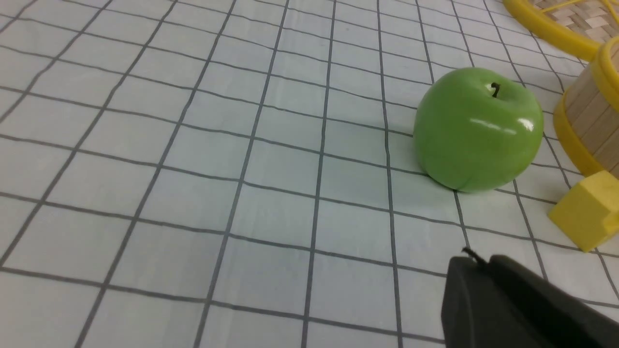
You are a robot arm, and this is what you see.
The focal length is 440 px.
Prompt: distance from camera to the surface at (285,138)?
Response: 30.3 centimetres

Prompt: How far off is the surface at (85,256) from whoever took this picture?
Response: 21.6 centimetres

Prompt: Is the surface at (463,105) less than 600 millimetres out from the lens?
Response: yes

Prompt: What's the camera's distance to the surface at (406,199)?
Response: 28.8 centimetres

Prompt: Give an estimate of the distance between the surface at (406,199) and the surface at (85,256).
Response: 19.0 centimetres

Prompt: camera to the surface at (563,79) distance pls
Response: 45.5 centimetres

